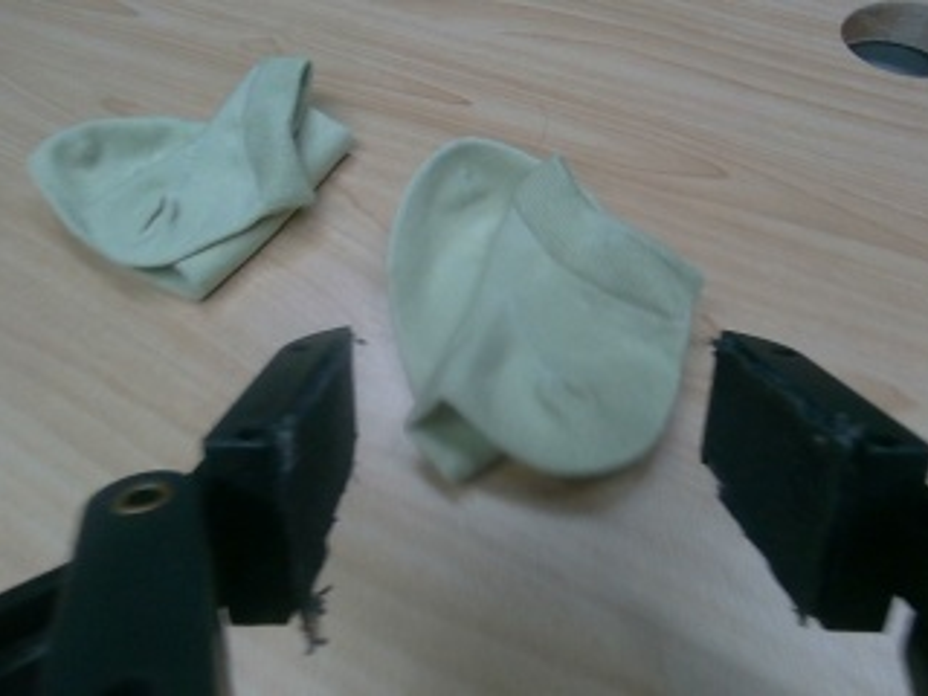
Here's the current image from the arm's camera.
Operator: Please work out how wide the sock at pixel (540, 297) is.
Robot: approximately 8.4 centimetres
